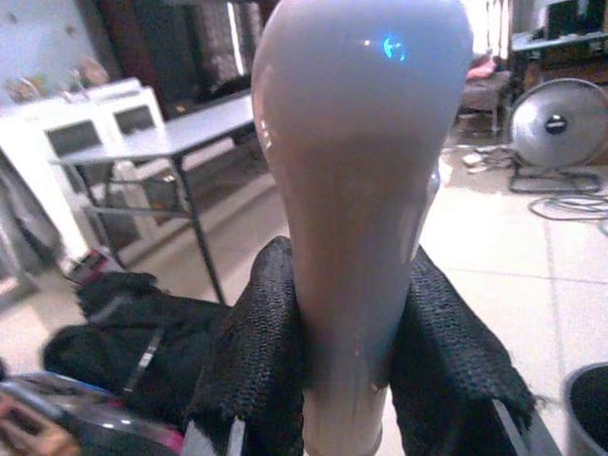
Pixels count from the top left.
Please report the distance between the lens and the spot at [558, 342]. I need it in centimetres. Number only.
105.0

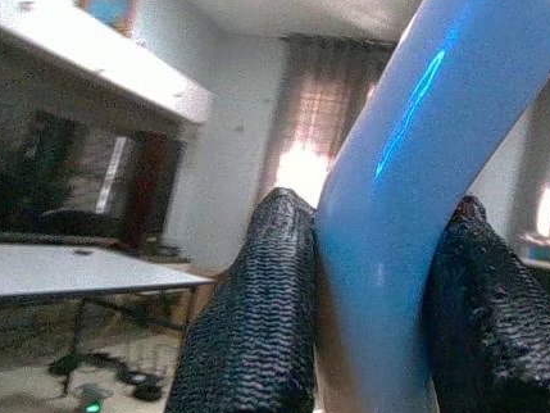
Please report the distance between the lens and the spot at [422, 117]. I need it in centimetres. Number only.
7.7

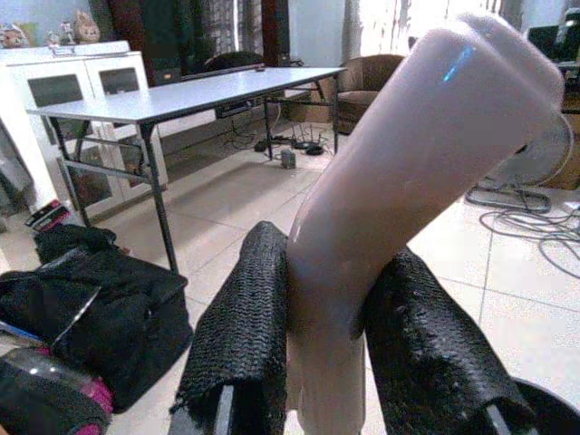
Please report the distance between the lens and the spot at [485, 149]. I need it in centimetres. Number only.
6.1

